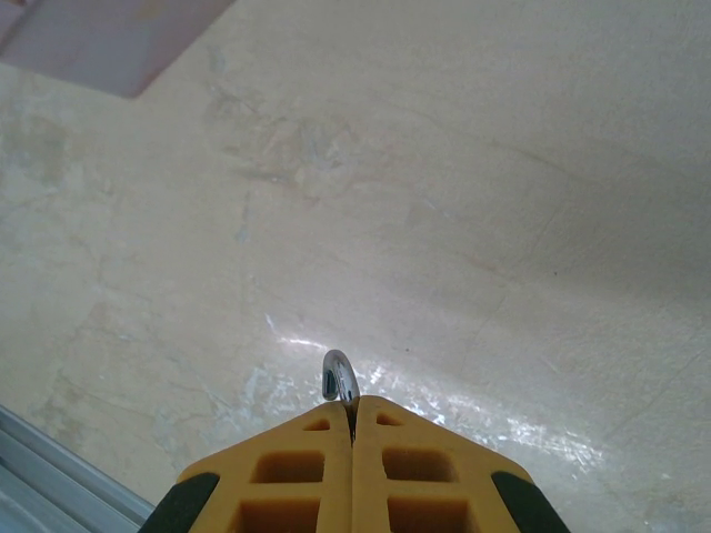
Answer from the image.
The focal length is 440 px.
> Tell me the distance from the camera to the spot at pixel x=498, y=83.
16.3 centimeters.
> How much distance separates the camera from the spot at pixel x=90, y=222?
26.9 centimeters.
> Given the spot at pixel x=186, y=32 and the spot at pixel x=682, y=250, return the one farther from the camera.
The spot at pixel x=186, y=32.
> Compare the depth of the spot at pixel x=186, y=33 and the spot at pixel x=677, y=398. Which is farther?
The spot at pixel x=186, y=33.
